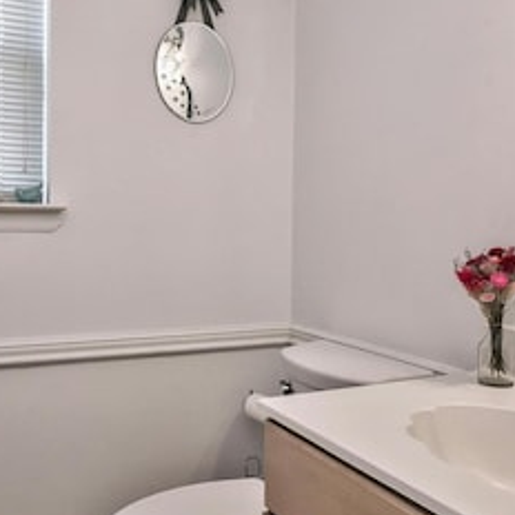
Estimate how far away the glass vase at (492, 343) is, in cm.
121.5
